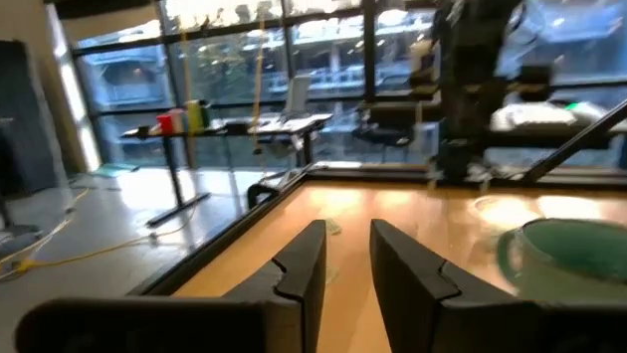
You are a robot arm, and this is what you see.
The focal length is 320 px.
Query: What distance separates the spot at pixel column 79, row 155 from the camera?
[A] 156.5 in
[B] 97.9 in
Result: A
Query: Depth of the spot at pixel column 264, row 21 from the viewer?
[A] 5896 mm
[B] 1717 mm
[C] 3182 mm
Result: C
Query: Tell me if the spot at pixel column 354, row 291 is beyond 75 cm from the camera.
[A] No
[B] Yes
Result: A
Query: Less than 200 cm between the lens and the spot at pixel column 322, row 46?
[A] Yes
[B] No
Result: B
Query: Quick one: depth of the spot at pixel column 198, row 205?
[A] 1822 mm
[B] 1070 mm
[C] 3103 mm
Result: C
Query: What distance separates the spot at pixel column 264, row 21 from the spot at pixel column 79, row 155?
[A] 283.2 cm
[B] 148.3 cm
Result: A
